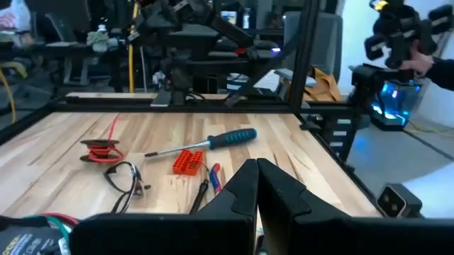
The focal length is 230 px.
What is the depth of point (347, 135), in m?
0.79
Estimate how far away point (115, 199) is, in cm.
37.2
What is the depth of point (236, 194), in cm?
6.8
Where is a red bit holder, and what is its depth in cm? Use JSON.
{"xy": [188, 162], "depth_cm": 46.7}
